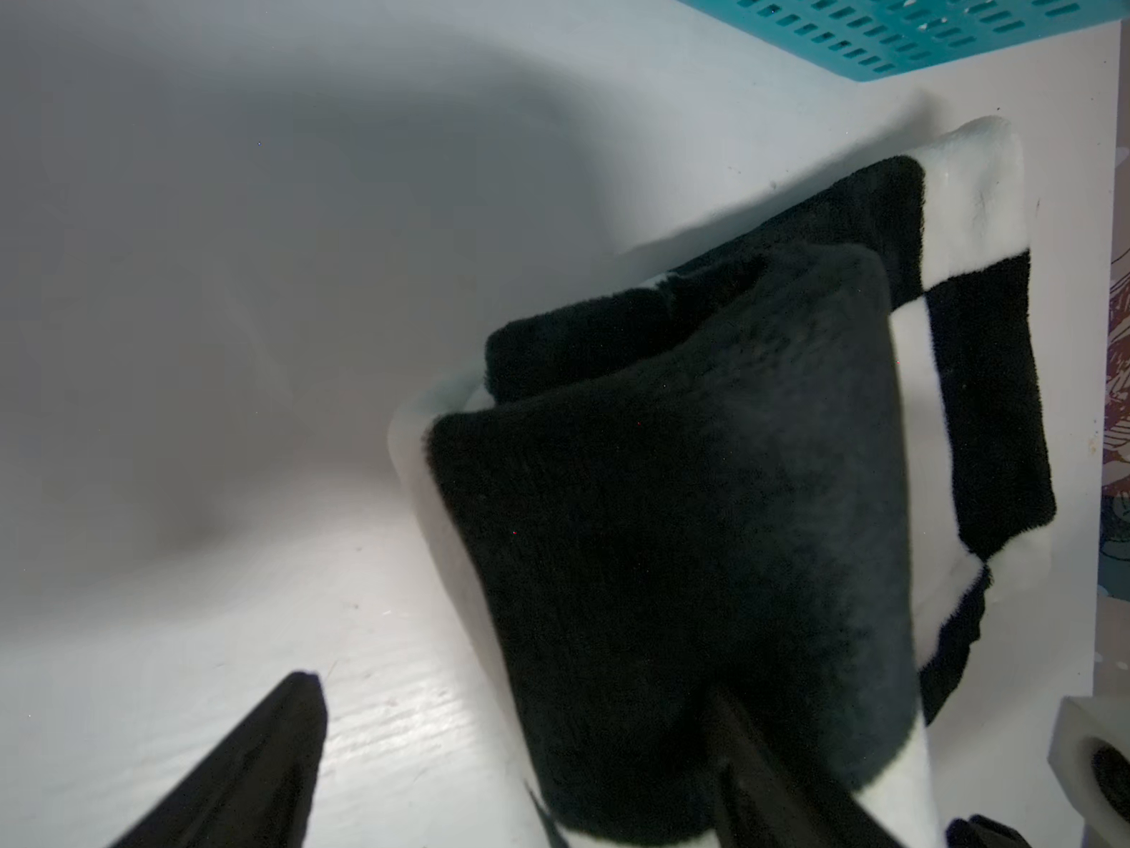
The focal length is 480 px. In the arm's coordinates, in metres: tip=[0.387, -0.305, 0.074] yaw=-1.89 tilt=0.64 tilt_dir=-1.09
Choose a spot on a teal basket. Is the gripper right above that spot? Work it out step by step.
Teal basket: at (867, 40)
Going straight down, the gripper lands at: (427, 593)
Gap right in the image ≈ 0.167 m
Gap up in the image ≈ 0.187 m
Image right, in the arm's axes = (cos(yaw), sin(yaw)) = (cos(-1.89), sin(-1.89)) = (-0.314, -0.949)
Image up, in the arm's axes = (-sin(yaw), cos(yaw)) = (0.949, -0.314)
Move = gap right × image right + gap up × image up = 0.167 × (-0.314, -0.949) + 0.187 × (0.949, -0.314) = (0.125, -0.217) m
Goal = tip + move = (0.387, -0.305) + (0.125, -0.217) = (0.512, -0.522) m
Distance to move = √(0.125² + (-0.217)²) = 0.250 m
Lined up (within 0.02 m)? 0.250 ≥ 0.02, so no
